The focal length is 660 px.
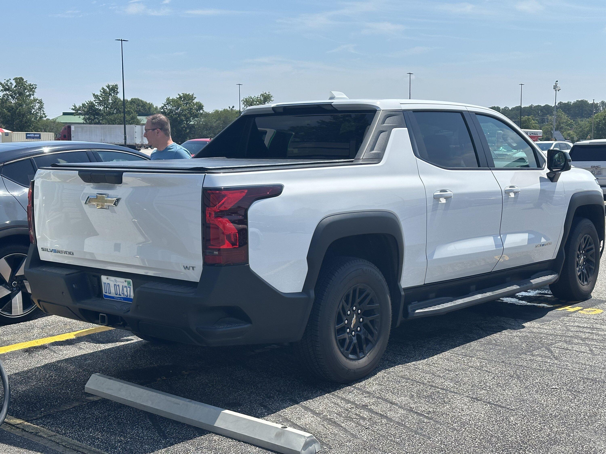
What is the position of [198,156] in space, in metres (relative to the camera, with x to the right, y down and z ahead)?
(-0.96, -0.65, 6.07)

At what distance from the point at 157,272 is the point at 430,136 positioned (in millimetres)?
2453

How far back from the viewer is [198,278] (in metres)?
3.61

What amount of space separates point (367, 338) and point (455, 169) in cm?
154

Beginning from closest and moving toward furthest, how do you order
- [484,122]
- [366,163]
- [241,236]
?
[241,236], [366,163], [484,122]

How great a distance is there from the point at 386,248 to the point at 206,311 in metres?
1.51

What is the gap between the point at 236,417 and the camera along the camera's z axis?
3.61 metres

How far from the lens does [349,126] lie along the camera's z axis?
500 centimetres

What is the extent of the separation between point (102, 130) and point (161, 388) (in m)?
78.7

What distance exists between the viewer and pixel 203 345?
144 inches

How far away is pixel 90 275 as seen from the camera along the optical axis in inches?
163

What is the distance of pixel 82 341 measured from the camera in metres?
5.54

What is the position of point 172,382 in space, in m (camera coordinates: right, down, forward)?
(-0.88, 1.05, 4.47)

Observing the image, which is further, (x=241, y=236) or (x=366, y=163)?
(x=366, y=163)

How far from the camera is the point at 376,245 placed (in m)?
4.61

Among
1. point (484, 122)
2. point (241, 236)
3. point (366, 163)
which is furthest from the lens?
point (484, 122)

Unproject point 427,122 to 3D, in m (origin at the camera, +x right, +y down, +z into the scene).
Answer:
(0.97, -0.81, 5.15)

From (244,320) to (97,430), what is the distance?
1010 millimetres

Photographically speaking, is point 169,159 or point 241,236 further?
point 169,159

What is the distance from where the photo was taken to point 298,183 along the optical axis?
3920mm

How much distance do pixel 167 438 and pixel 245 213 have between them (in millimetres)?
1280

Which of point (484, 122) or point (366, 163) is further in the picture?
point (484, 122)

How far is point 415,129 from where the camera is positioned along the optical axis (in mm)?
4984
